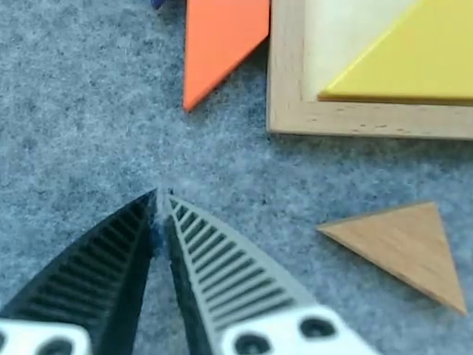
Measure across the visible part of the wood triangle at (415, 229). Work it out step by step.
True size ≈ 2.4 cm
Endpoints: (389, 273), (432, 201)
Size in the image = √((432 − 389)² + (273 − 201)²) = 84 px
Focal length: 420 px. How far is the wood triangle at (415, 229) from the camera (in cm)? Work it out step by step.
Depth = focal length × true size / size in the image = 420 × 2.4 / 84 = 12.0 cm
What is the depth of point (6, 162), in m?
0.134
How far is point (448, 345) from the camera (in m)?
0.123
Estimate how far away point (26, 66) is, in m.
0.136
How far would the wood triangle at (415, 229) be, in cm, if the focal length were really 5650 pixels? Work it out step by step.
Depth = focal length × true size / size in the image = 5650 × 2.4 / 84 = 161.4 cm
